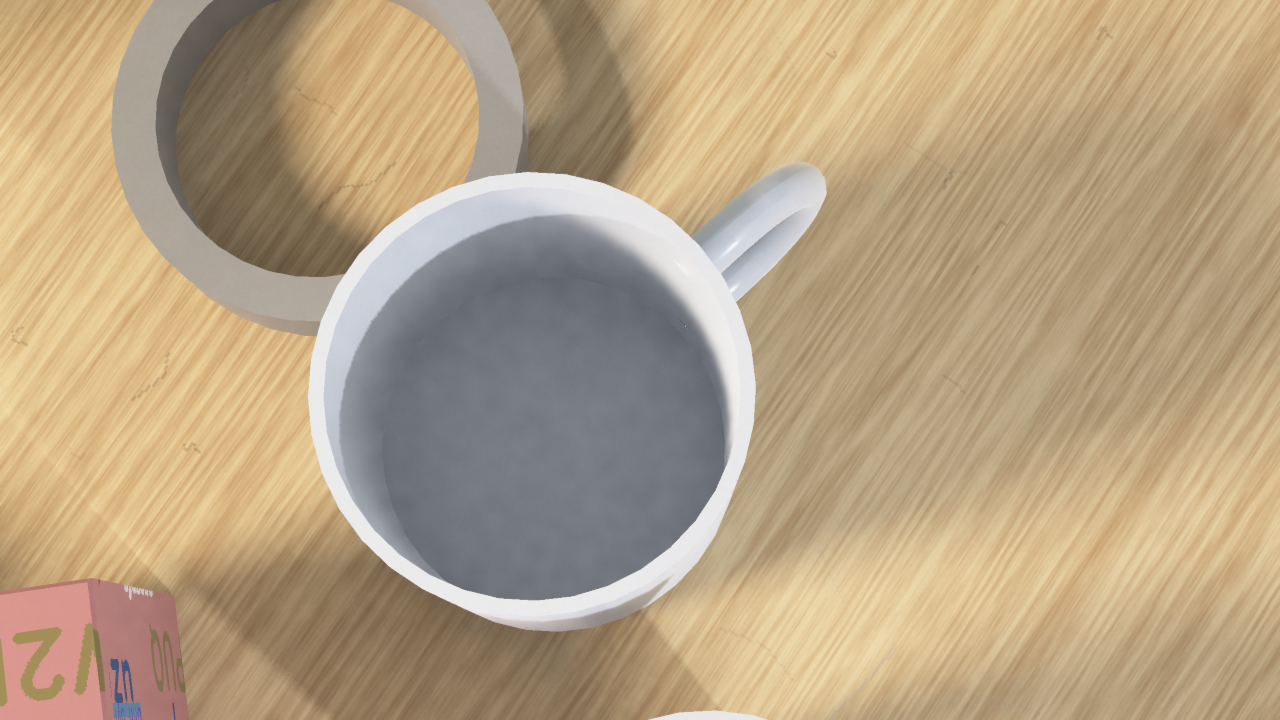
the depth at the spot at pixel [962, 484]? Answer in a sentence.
In this image, the depth of the spot at pixel [962, 484] is roughly 571 mm.
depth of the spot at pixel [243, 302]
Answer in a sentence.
The distance between the lens and the spot at pixel [243, 302] is 554 mm.
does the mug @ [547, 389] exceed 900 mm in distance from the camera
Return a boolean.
false
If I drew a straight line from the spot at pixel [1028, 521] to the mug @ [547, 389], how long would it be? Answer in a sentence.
The straight-line distance between the spot at pixel [1028, 521] and the mug @ [547, 389] is 119 mm.
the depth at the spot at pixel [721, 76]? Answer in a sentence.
The z-distance from the camera to the spot at pixel [721, 76] is 586 mm.
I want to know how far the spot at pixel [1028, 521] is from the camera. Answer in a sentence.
The camera sees the spot at pixel [1028, 521] at a depth of 570 mm.
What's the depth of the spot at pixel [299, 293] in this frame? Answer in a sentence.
By my estimate, the spot at pixel [299, 293] is 554 mm from the camera.
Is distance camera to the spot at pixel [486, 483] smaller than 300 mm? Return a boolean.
false
